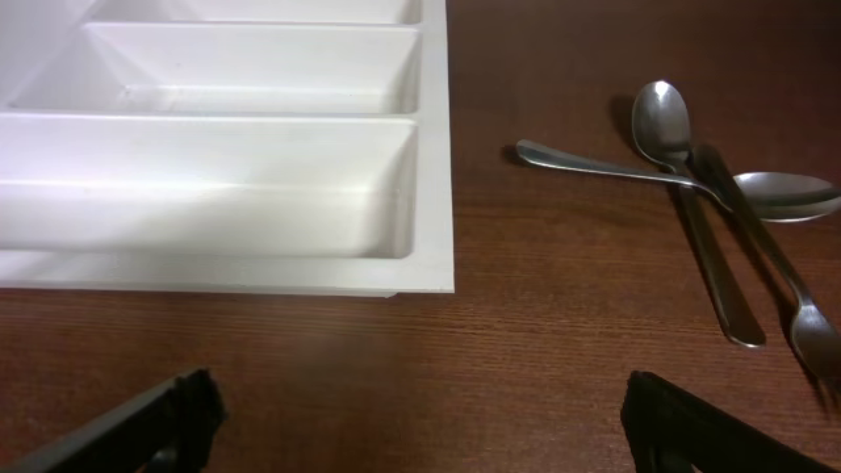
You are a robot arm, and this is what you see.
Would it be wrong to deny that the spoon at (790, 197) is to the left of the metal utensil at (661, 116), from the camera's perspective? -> No
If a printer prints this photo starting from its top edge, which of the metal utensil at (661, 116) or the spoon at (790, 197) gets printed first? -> The metal utensil
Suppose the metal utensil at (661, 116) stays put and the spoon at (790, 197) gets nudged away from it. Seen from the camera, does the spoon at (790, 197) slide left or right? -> Right
